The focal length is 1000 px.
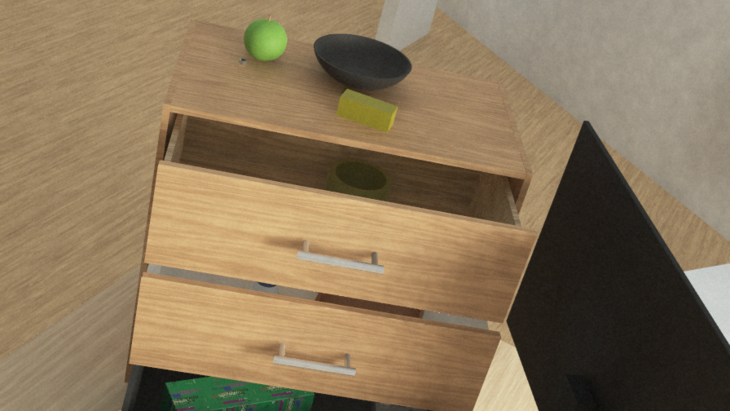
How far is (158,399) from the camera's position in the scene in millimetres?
1478

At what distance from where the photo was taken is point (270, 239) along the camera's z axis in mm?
1224

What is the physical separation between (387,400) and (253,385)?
215 mm

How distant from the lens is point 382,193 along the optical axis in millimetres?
1418

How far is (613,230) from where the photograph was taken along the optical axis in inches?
50.77

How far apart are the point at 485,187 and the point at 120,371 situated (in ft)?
2.024

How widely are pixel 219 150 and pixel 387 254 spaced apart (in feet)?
1.217

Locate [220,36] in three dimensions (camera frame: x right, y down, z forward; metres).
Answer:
(-0.213, -0.249, 1.480)

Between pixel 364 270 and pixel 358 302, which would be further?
pixel 358 302

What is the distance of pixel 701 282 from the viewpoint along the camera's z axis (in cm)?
265.5

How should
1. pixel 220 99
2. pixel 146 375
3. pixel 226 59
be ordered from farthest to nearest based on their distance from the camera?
1. pixel 146 375
2. pixel 226 59
3. pixel 220 99

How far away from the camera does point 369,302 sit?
5.022 feet

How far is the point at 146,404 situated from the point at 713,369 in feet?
2.664

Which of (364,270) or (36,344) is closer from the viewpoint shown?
(364,270)

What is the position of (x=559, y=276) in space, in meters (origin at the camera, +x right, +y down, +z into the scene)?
(0.278, 0.102, 1.434)

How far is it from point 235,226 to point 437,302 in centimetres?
27.8

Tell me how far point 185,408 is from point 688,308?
68.5 cm

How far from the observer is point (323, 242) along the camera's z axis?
1.229m

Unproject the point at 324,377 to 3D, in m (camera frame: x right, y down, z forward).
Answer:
(-0.053, 0.228, 1.328)

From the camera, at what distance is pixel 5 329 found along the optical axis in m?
2.568

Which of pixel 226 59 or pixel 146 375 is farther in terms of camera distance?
pixel 146 375

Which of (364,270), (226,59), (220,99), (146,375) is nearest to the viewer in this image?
(364,270)

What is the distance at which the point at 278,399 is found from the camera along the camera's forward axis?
4.720 ft
